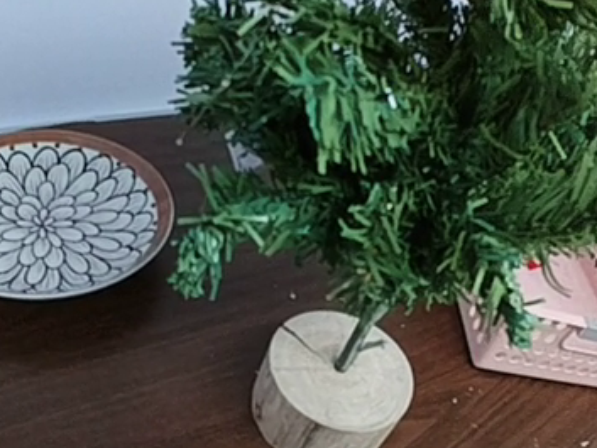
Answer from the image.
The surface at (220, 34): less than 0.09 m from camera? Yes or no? no
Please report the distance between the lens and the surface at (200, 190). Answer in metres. 0.526 m
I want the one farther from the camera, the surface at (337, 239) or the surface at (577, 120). the surface at (337, 239)
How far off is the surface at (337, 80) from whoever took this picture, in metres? 0.155 m
